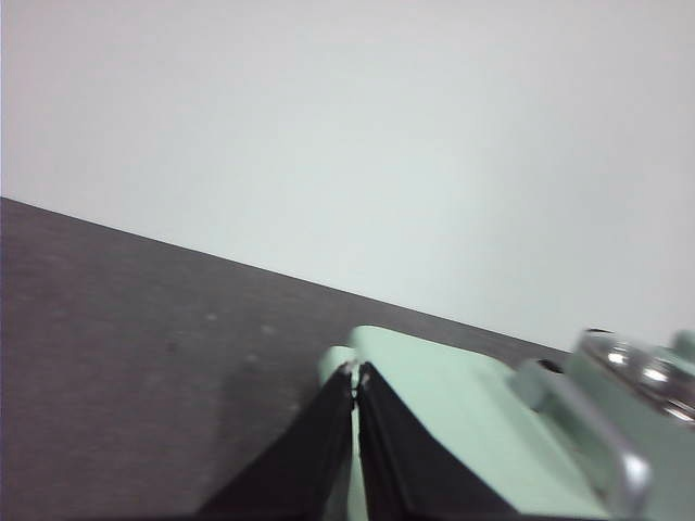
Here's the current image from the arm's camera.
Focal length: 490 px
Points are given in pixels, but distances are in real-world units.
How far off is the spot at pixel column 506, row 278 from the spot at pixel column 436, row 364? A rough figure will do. approx. 452 millimeters
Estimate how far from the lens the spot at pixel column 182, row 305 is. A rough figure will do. approx. 543 millimeters
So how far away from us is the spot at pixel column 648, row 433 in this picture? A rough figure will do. approx. 359 millimeters
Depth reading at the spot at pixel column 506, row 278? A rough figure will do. approx. 825 millimeters
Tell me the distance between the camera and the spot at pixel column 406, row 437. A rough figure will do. approx. 84 millimeters
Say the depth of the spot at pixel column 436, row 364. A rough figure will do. approx. 417 millimeters
